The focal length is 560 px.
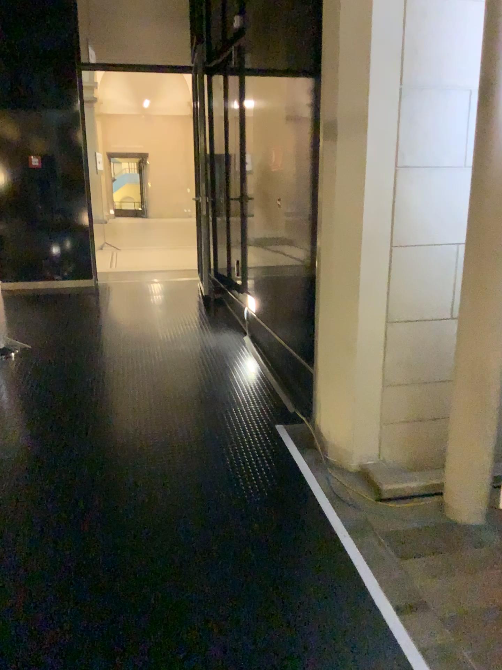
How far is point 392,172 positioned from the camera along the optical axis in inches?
110

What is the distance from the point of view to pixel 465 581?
227 cm

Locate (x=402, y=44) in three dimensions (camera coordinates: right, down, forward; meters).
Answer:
(0.73, -1.35, 2.66)

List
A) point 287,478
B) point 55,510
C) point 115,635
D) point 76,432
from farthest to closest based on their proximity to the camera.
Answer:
point 76,432 > point 287,478 > point 55,510 > point 115,635

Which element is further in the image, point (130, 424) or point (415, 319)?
point (130, 424)

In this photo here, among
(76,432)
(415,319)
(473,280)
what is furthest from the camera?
(76,432)

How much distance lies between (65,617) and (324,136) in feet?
7.92

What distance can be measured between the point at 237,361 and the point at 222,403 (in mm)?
848

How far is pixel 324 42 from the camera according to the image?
2744 millimetres

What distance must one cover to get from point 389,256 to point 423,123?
0.67 m

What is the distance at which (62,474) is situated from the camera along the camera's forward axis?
9.34 ft

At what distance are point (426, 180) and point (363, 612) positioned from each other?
2.02 meters

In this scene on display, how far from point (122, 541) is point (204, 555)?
14.3 inches

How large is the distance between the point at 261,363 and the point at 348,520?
6.26 feet

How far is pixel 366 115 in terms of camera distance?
106 inches

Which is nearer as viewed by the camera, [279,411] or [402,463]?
[402,463]

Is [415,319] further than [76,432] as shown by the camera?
No

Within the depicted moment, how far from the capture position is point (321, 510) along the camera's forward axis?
2.53m

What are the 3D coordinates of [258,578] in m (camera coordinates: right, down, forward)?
(0.03, 0.97, 2.15)

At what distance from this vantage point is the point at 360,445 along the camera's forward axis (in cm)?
315

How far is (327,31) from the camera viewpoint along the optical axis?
274cm

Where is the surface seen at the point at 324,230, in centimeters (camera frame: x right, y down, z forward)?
(39, -51, 294)

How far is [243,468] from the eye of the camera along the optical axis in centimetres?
289
